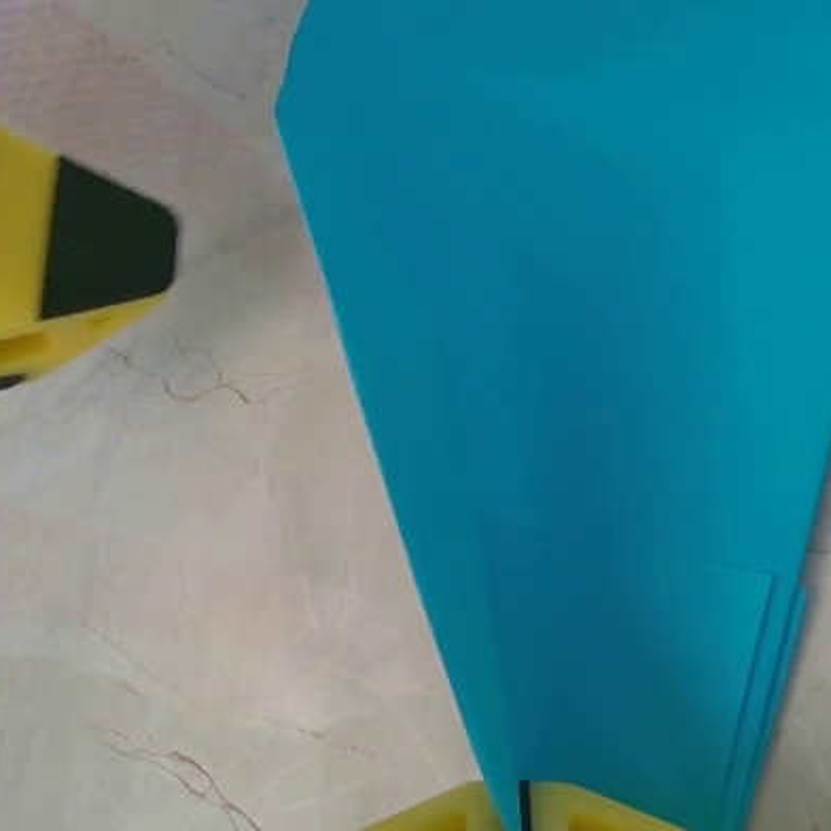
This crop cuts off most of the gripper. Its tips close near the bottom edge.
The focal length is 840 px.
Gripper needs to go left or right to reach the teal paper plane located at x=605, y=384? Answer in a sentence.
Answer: With respect to the fingers, the teal paper plane located at x=605, y=384 is located on the right.
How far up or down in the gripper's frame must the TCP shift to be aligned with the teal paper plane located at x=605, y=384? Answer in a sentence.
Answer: The up/down offset of the teal paper plane located at x=605, y=384 from the tool axis, in the tool frame, is 39 millimetres up.
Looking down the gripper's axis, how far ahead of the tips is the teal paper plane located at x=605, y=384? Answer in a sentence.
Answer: In the gripper's forward direction, the gap from the tips to the teal paper plane located at x=605, y=384 measures 39 millimetres.
